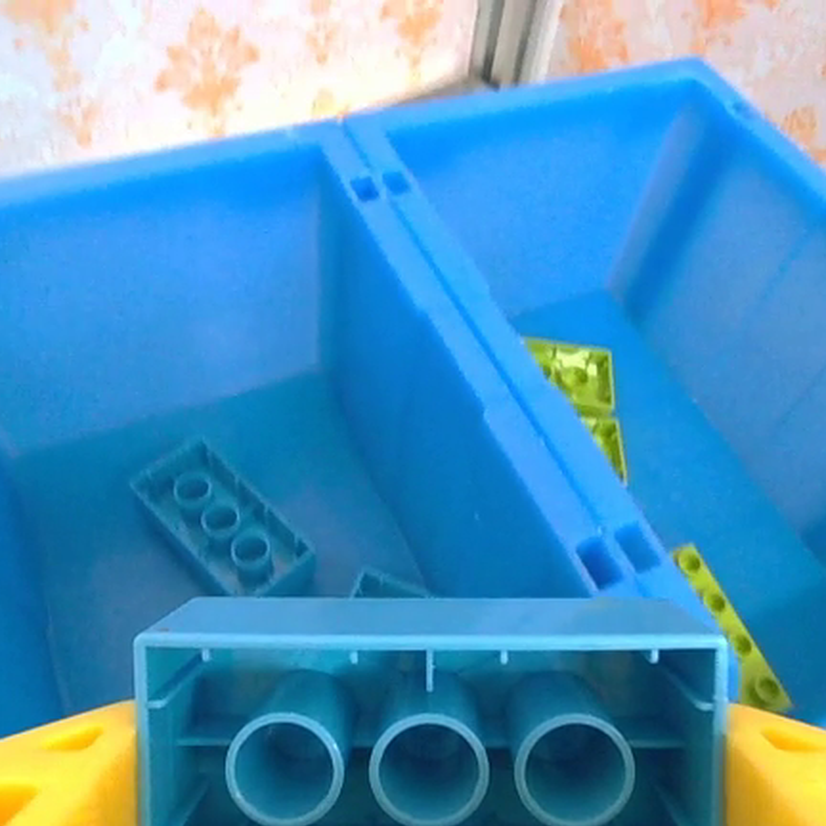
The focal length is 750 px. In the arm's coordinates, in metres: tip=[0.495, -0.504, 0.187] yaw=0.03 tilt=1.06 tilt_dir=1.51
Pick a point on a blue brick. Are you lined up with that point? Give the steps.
Blue brick: pixel (429, 662)
Where the gripper would land, going straight down: (428, 739)
Gap right in the picture ~ -0.003 m
Gap up in the picture ~ 0.003 m
Picture right, in the arm's axes = (cos(yaw), sin(yaw)) = (cos(0.03), sin(0.03)) = (1.000, 0.030)
Picture up, in the arm's axes = (-sin(yaw), cos(yaw)) = (-0.030, 1.000)
Move = gap right * picture right + gap up * picture up = -0.003 * (1.000, 0.030) + 0.003 * (-0.030, 1.000) = (-0.003, 0.003) m
New position = tip + move = (0.495, -0.504) + (-0.003, 0.003) = (0.492, -0.501) m
Distance to move = sqrt((-0.003)**2 + 0.003**2) = 0.004 m
Lined up (within 0.02 m)? 0.004 < 0.02, so yes
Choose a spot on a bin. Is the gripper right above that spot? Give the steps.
Bin: pixel (775, 287)
Where the gripper would land, going straight down: (428, 739)
Gap right in the picture ~ 0.145 m
Gap up in the picture ~ 0.188 m
Picture right, in the arm's axes = (cos(yaw), sin(yaw)) = (cos(0.03), sin(0.03)) = (1.000, 0.030)
Picture up, in the arm's axes = (-sin(yaw), cos(yaw)) = (-0.030, 1.000)
Move = gap right * picture right + gap up * picture up = 0.145 * (1.000, 0.030) + 0.188 * (-0.030, 1.000) = (0.139, 0.192) m
New position = tip + move = (0.495, -0.504) + (0.139, 0.192) = (0.634, -0.312) m
Distance to move = sqrt(0.139**2 + 0.192**2) = 0.237 m
Lined up (within 0.02 m)? 0.237 >= 0.02, so no
